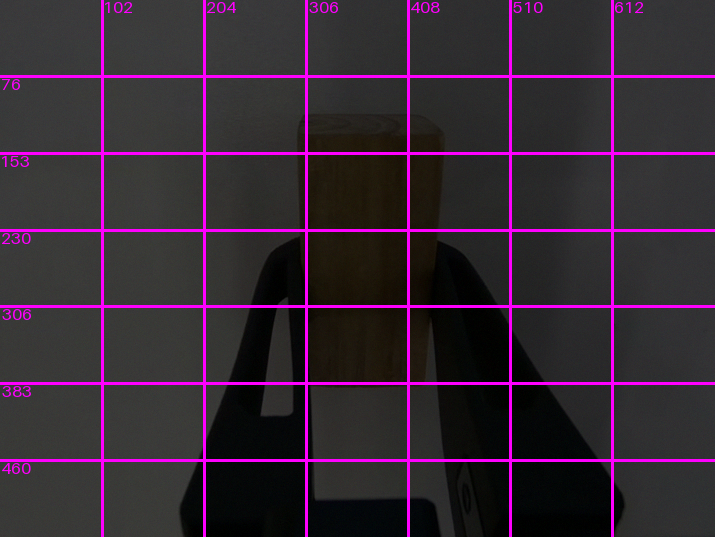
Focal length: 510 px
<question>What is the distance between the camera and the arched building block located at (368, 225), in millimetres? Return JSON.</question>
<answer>{"estimate_mm": 104}</answer>
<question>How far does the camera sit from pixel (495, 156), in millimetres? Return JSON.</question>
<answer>{"estimate_mm": 128}</answer>
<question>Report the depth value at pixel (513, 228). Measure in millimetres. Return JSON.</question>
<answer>{"estimate_mm": 135}</answer>
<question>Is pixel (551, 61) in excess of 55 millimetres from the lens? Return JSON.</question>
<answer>{"estimate": true}</answer>
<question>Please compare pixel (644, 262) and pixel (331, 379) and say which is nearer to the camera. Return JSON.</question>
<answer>{"estimate": "pixel (331, 379)"}</answer>
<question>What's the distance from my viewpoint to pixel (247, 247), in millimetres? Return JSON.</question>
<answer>{"estimate_mm": 135}</answer>
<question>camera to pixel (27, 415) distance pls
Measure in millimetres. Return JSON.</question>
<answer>{"estimate_mm": 152}</answer>
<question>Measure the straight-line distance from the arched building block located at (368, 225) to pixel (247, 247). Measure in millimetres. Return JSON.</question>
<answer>{"estimate_mm": 44}</answer>
